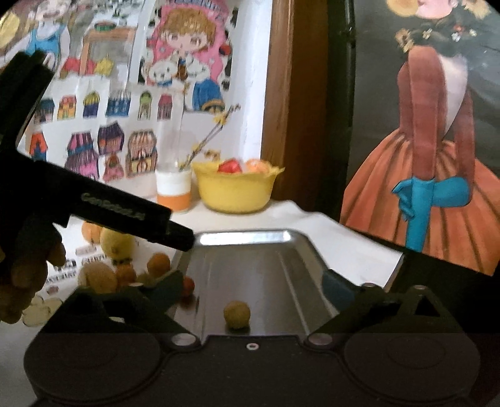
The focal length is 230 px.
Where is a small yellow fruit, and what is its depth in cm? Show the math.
Pixel: (237, 314)
Edge pixels: (223, 315), (250, 315)
Size in the image = 250 - 223 = 27 px
Physical size ≈ 2.5 cm
Distance from the camera = focal length · physical size / size in the image = 230 · 2.5 / 27 = 21.3 cm
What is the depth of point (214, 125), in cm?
58.6
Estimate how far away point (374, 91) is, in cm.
57.2
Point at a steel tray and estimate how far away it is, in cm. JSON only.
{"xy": [244, 238], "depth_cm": 38.8}
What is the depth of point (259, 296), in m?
0.26
